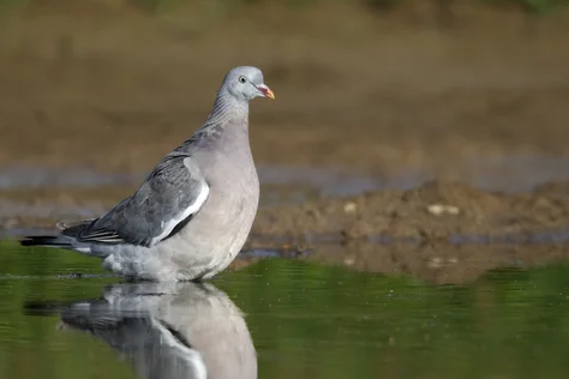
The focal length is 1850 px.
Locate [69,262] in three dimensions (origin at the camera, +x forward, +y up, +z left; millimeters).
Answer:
(10137, -399, 1185)

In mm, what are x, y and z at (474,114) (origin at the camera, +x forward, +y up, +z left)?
(15910, 646, -1638)

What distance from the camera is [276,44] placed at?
55.2 feet

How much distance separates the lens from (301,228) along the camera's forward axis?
435 inches

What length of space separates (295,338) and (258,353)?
1.16 ft

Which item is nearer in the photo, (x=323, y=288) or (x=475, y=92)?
(x=323, y=288)

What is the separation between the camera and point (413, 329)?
7459 mm

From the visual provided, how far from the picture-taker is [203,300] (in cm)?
837

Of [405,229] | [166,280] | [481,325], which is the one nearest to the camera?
[481,325]

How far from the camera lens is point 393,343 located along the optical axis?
7138 mm

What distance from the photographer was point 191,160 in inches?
354

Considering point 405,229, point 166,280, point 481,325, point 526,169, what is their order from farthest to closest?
point 526,169
point 405,229
point 166,280
point 481,325

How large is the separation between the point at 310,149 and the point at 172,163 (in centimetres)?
566

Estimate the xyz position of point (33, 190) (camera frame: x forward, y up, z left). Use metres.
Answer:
(13.24, 0.00, 1.81)

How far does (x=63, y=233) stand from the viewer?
9.42 metres

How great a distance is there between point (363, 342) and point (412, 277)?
1.92 meters

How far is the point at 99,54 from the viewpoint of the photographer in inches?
653

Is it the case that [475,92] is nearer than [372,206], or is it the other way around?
[372,206]

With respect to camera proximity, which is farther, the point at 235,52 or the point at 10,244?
the point at 235,52

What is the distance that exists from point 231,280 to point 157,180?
614 mm

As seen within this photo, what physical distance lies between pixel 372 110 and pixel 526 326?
8447 mm

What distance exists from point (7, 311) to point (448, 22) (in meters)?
10.0

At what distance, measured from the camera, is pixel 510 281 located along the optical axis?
889 centimetres
